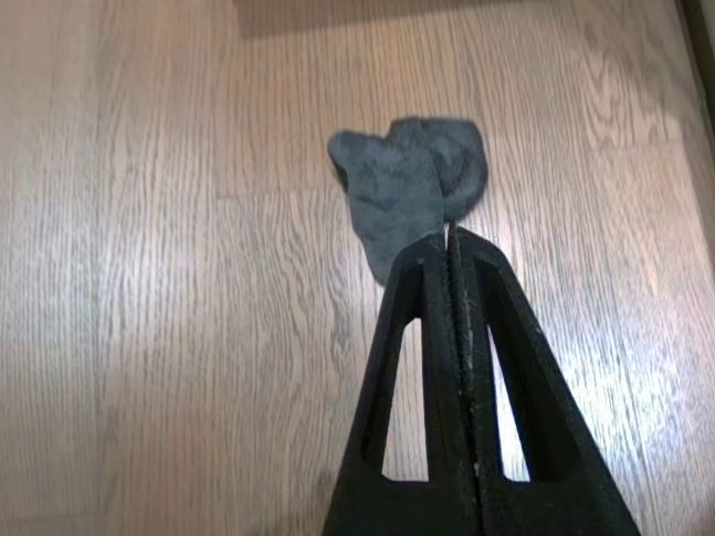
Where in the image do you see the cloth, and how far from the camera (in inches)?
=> [405, 176], 25.9 inches
